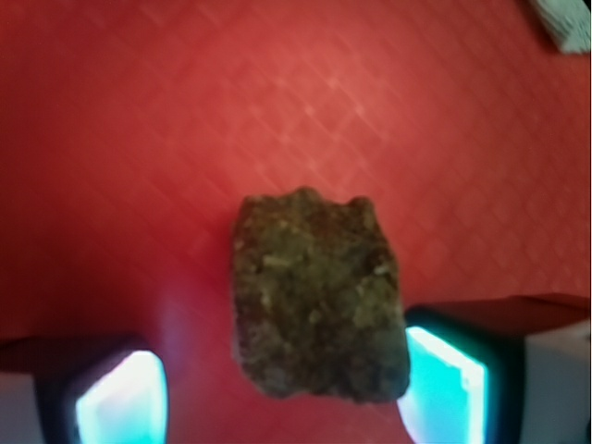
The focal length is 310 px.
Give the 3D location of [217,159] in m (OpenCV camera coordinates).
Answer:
(-0.013, -0.014, 0.065)

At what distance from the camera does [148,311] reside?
0.063 metres

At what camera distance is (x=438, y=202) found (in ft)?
0.248

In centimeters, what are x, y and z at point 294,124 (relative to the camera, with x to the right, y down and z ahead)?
(0.3, -2.3, 6.8)

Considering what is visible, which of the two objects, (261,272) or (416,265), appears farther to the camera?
(416,265)

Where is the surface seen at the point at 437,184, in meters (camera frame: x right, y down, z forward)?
(0.039, -0.011, 0.075)

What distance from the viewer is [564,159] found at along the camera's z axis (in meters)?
0.084

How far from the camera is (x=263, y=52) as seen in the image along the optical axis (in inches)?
2.58

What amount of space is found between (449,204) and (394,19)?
0.156 ft

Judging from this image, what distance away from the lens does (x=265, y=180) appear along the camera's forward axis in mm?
67

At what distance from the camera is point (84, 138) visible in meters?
0.059

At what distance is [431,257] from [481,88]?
0.047 m

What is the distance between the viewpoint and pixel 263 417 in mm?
70

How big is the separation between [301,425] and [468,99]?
0.304ft

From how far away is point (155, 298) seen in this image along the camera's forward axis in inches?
2.50

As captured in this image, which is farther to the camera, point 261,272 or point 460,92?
point 460,92

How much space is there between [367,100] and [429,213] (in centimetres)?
3.2

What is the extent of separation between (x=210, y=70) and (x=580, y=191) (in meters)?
0.113

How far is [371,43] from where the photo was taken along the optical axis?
7.0 cm

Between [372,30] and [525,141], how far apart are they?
53 mm
